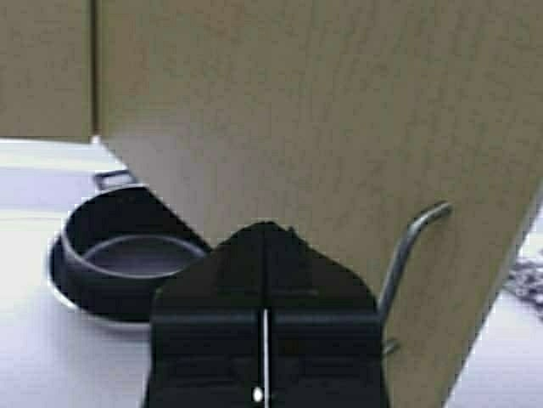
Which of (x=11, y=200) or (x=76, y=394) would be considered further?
(x=11, y=200)

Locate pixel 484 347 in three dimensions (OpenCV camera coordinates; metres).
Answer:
(0.334, 0.201, 0.882)

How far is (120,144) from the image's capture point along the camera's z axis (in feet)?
1.874

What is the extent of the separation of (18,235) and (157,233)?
23.8 centimetres

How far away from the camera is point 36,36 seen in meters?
0.524

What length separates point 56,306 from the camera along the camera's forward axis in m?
0.834

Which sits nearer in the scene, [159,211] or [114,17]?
[114,17]

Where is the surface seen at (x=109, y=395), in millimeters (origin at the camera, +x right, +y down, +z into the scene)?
(-208, 226, 718)

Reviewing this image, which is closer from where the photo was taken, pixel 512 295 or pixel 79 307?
pixel 79 307

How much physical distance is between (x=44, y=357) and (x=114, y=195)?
26.9cm

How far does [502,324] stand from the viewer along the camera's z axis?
935mm

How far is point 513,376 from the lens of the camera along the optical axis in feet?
2.751

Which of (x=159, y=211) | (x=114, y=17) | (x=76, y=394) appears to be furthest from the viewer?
(x=159, y=211)

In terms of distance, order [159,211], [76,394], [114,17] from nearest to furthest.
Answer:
[114,17] < [76,394] < [159,211]

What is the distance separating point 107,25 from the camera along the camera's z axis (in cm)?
52.3

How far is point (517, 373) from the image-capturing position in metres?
0.846

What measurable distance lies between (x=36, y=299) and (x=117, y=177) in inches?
9.83

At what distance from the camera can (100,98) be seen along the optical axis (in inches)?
22.64

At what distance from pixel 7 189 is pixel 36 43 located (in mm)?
503

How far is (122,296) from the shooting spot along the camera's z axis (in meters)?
0.731

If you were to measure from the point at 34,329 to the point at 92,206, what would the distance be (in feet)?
0.660

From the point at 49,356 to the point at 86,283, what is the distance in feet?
0.390

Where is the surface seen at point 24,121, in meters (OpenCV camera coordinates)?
(-0.250, -0.099, 0.568)
